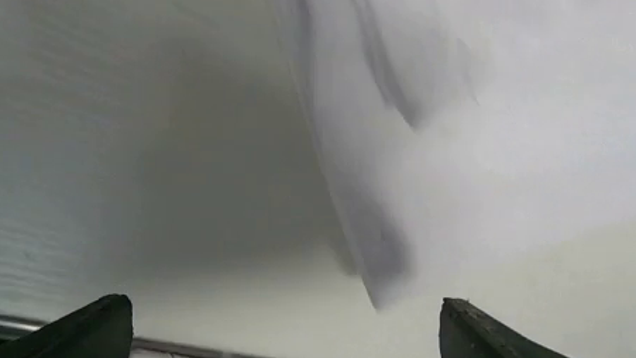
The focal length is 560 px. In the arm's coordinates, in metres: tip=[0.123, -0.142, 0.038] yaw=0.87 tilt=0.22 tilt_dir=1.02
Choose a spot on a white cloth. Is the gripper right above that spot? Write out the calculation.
White cloth: at (569, 50)
Where the gripper would land: (265, 236)
Gap right in the picture ≈ 0.077 m
Gap up in the picture ≈ 0.054 m
Picture right, in the arm's axes = (cos(yaw), sin(yaw)) = (cos(0.87), sin(0.87)) = (0.645, 0.764)
Picture up, in the arm's axes = (-sin(yaw), cos(yaw)) = (-0.764, 0.645)
Move = gap right × picture right + gap up × picture up = 0.077 × (0.645, 0.764) + 0.054 × (-0.764, 0.645) = (0.008, 0.094) m
New position = tip + move = (0.123, -0.142) + (0.008, 0.094) = (0.131, -0.048) m
Distance to move = √(0.008² + 0.094²) = 0.094 m
Lined up (within 0.02 m)? 0.094 ≥ 0.02, so no
